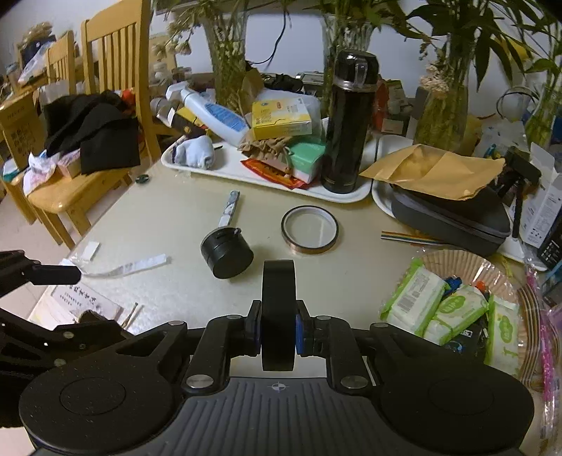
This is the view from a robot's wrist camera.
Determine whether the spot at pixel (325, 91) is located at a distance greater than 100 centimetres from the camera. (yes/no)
no
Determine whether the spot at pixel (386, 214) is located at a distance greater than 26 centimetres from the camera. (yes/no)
yes
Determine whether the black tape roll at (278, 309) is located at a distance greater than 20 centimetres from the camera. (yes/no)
no
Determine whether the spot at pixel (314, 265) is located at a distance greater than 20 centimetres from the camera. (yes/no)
yes
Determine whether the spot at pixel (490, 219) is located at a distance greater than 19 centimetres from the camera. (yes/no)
yes
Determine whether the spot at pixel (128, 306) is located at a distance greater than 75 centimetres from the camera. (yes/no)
no
